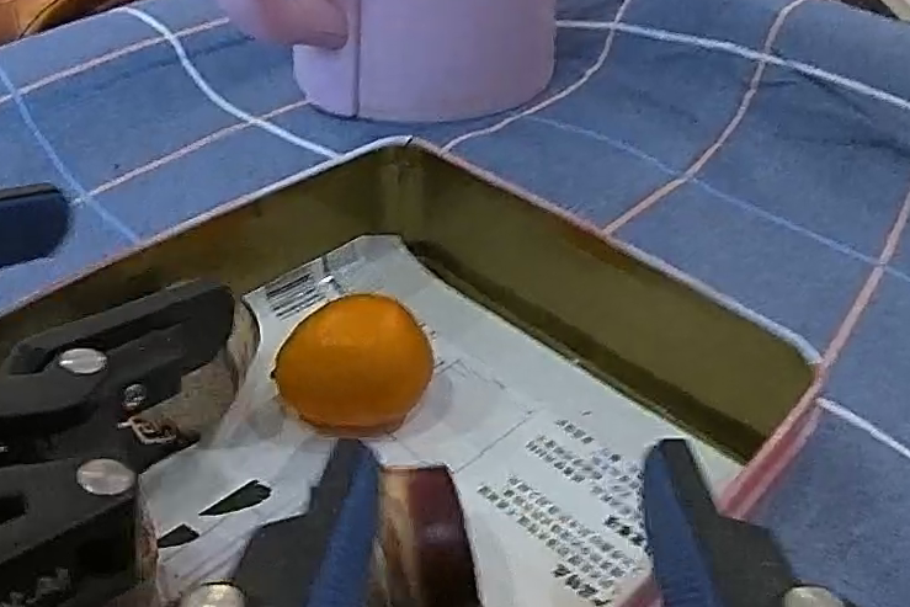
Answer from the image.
Prompt: When resizing the outline of the tall pink kettle to match the yellow fruit at pixel column 356, row 362, would a scale factor above 1 be an error?
A. yes
B. no
Response: A. yes

Prompt: Treating the picture as a map oriented with north at the top, which is further south: the yellow fruit at pixel column 356, row 362 or the tall pink kettle?
A. the yellow fruit
B. the tall pink kettle
Response: A. the yellow fruit

Prompt: If a lidar swept both from the same distance, which of the yellow fruit at pixel column 356, row 362 or the tall pink kettle would it hit with fewer beams?
A. the tall pink kettle
B. the yellow fruit
Response: B. the yellow fruit

